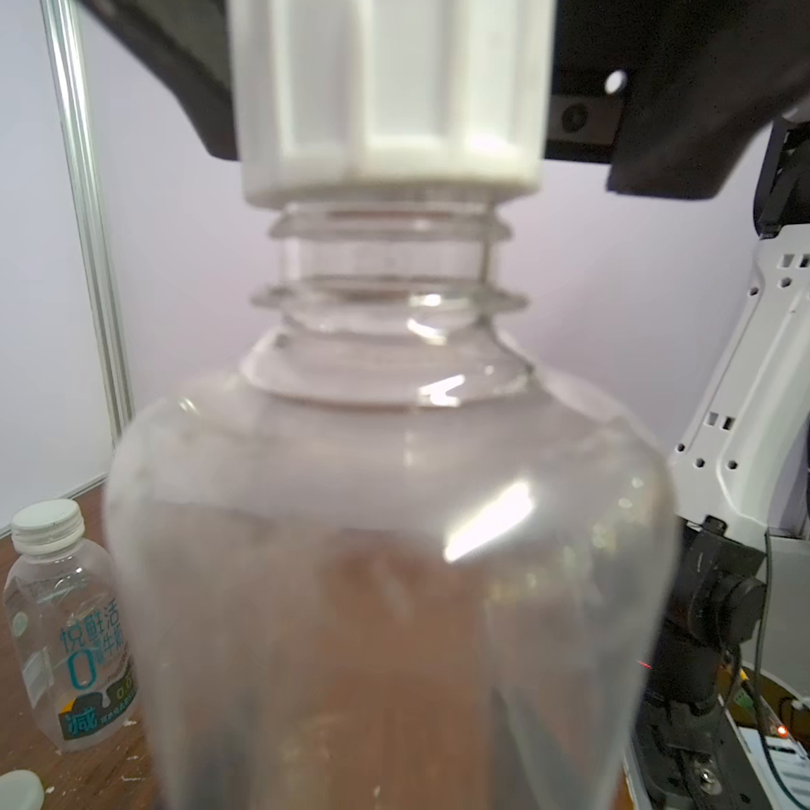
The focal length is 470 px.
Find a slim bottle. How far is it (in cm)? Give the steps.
Location: (59, 600)
Edges: (39, 502), (91, 744)
Size in pixels = sqrt((91 - 39)^2 + (744 - 502)^2) = 248 px
True size ≈ 17.0 cm
Depth = focal length * true size / size in pixels = 470 * 17.0 / 248 = 32.2 cm
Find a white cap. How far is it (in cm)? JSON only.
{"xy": [388, 62], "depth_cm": 4.0}
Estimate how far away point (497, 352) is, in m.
0.06
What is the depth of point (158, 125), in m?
0.63
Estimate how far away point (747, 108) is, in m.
0.06
